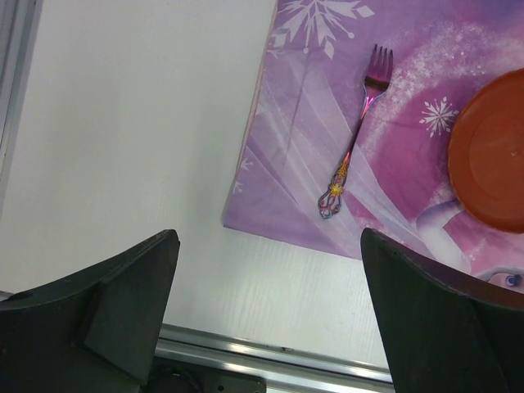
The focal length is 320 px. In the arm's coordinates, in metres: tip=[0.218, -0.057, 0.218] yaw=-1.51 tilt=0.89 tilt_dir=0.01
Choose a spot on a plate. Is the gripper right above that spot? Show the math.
Plate: pixel (486, 143)
Where the gripper would land: (260, 218)
Error right in the image ≈ 0.249 m
Error up in the image ≈ 0.081 m
Image right, in the arm's axes = (cos(yaw), sin(yaw)) = (cos(-1.51), sin(-1.51)) = (0.061, -0.998)
Image up, in the arm's axes = (-sin(yaw), cos(yaw)) = (0.998, 0.061)
Move = error right × image right + error up × image up = 0.249 × (0.061, -0.998) + 0.081 × (0.998, 0.061) = (0.096, -0.244) m
Target = tip + move = (0.218, -0.057) + (0.096, -0.244) = (0.314, -0.301) m
Length of the move = √(0.096² + (-0.244)²) = 0.262 m
Lined up (within 0.02 m)? 0.262 ≥ 0.02, so no
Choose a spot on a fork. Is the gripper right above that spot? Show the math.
Fork: pixel (377, 79)
Where the gripper would land: (260, 218)
Error right in the image ≈ 0.128 m
Error up in the image ≈ 0.150 m
Image right, in the arm's axes = (cos(yaw), sin(yaw)) = (cos(-1.51), sin(-1.51)) = (0.061, -0.998)
Image up, in the arm's axes = (-sin(yaw), cos(yaw)) = (0.998, 0.061)
Move = error right × image right + error up × image up = 0.128 × (0.061, -0.998) + 0.150 × (0.998, 0.061) = (0.158, -0.119) m
Target = tip + move = (0.218, -0.057) + (0.158, -0.119) = (0.376, -0.176) m
Length of the move = √(0.158² + (-0.119)²) = 0.198 m
Lined up (within 0.02 m)? 0.198 ≥ 0.02, so no
